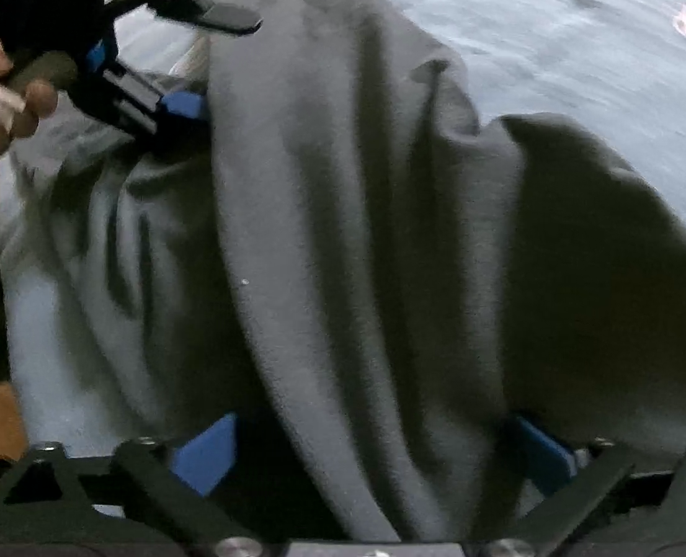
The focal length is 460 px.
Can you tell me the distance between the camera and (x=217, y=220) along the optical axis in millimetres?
222

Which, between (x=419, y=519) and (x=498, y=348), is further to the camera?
(x=498, y=348)

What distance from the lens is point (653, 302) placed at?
5.77 inches

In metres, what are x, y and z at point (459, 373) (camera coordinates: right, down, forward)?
(0.043, 0.035, 0.165)

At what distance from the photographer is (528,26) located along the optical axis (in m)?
0.284

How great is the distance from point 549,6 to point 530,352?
0.294m

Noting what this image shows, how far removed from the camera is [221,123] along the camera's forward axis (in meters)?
0.254

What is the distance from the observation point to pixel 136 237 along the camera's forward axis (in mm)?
246

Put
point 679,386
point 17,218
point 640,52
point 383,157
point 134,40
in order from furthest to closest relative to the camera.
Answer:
1. point 134,40
2. point 17,218
3. point 640,52
4. point 383,157
5. point 679,386

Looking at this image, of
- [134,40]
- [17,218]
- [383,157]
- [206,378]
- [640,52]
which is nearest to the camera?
[206,378]

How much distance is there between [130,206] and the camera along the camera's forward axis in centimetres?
26.0

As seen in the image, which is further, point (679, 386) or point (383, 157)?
point (383, 157)

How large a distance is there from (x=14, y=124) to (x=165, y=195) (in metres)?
0.101

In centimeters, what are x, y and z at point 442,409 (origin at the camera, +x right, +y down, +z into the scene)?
(3.6, 4.7, 16.0)

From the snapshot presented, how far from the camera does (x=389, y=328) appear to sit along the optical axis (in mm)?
181

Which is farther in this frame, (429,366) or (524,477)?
(429,366)

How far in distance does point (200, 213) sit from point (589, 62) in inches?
10.21

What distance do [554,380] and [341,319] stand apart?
0.286 feet

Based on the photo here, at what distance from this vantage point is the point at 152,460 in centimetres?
8.2

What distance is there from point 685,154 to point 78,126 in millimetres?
445

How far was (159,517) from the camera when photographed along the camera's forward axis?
0.066 meters

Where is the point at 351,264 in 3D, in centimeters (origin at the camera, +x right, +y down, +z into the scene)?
(0.4, -0.6, 19.9)

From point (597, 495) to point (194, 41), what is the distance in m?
0.430
